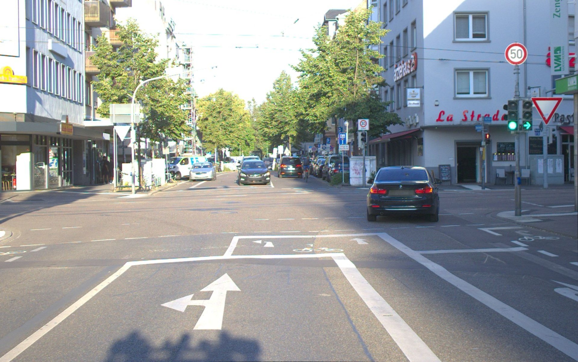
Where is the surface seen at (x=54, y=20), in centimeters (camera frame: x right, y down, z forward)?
(-1162, -779, 5158)

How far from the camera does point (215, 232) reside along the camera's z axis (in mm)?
21403

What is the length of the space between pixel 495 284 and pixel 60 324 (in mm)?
5967

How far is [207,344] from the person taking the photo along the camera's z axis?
8.57 meters

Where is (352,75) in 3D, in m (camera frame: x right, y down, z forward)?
(3.84, -5.88, 60.24)

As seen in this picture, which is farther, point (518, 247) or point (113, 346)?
point (518, 247)

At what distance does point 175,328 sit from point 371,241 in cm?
1069

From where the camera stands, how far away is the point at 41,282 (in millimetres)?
13478

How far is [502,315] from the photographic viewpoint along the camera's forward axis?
10.6 metres

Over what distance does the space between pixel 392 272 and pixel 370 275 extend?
1.83 ft

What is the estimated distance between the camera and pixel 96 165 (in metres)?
63.7

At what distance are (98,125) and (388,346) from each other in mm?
58487

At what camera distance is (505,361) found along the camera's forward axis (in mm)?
8092

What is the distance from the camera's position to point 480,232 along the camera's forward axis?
21793 millimetres

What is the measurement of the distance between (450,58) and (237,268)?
4387 cm

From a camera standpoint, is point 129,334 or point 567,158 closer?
point 129,334

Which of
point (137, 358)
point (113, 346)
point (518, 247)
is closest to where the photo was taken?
point (137, 358)

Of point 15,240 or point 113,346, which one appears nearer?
point 113,346

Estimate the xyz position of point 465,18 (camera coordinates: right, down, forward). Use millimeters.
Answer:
(9789, -8639, 56671)

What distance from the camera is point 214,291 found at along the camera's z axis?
12066 millimetres

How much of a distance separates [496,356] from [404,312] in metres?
2.44

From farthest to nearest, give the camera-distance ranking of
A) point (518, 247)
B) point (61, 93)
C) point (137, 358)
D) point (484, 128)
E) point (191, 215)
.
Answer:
point (484, 128) > point (61, 93) > point (191, 215) > point (518, 247) > point (137, 358)

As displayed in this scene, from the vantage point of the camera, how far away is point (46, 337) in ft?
29.9
